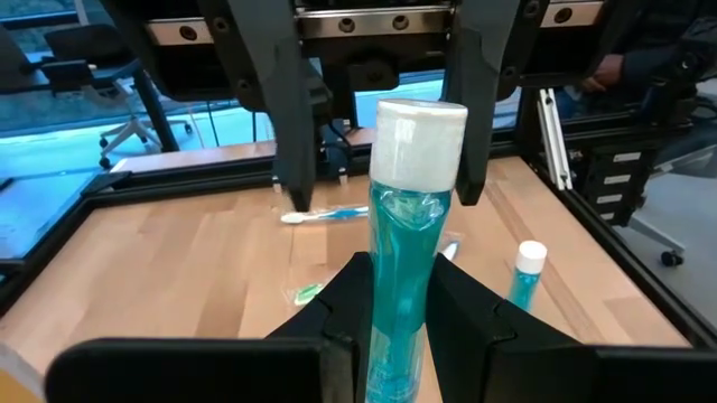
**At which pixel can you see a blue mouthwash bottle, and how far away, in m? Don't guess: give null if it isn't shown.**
(403, 246), 0.090 metres

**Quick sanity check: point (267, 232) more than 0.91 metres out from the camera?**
no

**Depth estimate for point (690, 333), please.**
around 0.331 metres

